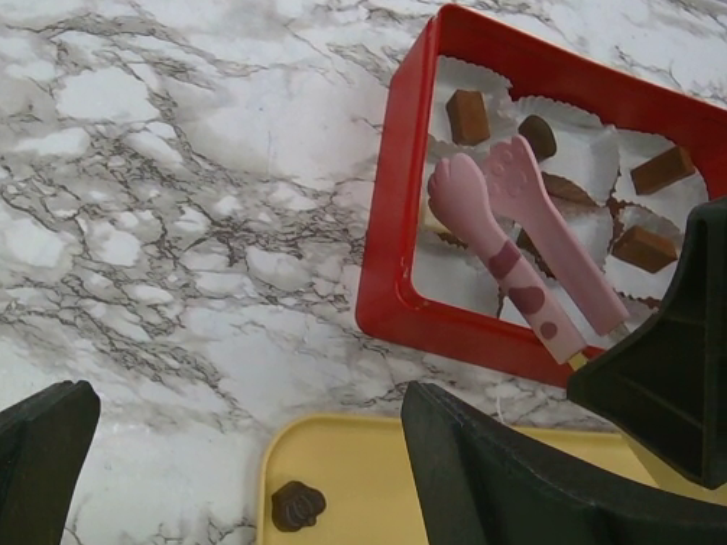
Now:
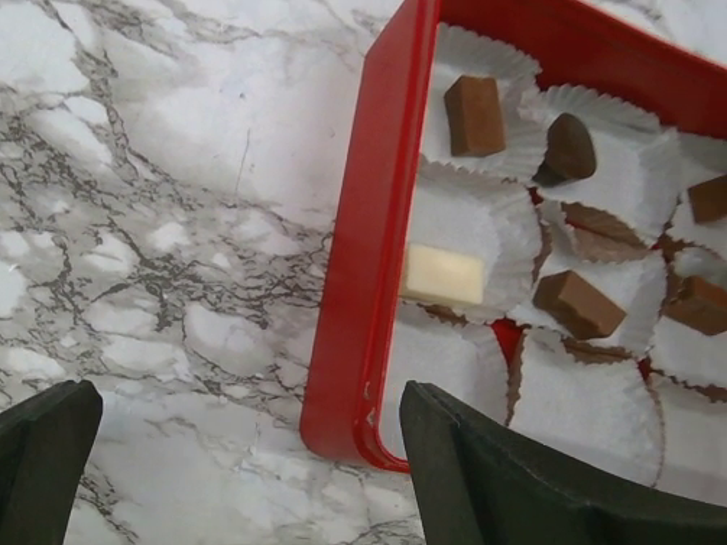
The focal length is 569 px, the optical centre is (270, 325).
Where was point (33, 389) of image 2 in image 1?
[155, 310]
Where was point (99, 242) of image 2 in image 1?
[182, 213]
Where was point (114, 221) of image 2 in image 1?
[190, 199]
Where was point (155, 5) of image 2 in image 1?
[194, 57]
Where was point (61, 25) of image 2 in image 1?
[136, 78]
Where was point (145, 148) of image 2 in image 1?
[202, 149]
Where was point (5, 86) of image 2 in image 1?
[107, 120]
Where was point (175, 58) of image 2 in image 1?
[213, 90]
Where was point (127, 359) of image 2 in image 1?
[213, 286]
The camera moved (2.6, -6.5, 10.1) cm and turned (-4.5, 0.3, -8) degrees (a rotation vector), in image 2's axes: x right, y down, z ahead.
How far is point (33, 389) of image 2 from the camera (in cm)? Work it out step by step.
Same point in image 1: (155, 310)
Lens distortion: small
Corrected for the turn = (155, 310) rotated by (4.5, -0.3, 8) degrees = (158, 249)
Parallax in y = 249 - 389 = -140 px
Pixels from centre = 249 - 325 = -76 px
Depth = (focal length * move down - pixels from centre * move ahead) / parallax = (569 * (-6.5) - (-76) * 10.1) / (-140) = (-3698.5 - (-767.6)) / (-140) = -2930.9 / (-140) = 20.9 cm
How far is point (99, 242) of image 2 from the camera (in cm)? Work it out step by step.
Same point in image 1: (182, 213)
Lens distortion: small
Corrected for the turn = (182, 213) rotated by (4.5, -0.3, 8) degrees = (197, 154)
Parallax in x = 197 - 99 = 98 px
Pixels from centre = 197 - 270 = -73 px
Depth = (focal length * move right - pixels from centre * move ahead) / parallax = (569 * 2.6 - (-73) * 10.1) / 98 = (1479.4 - (-737.3)) / 98 = 2216.7 / 98 = 22.6 cm
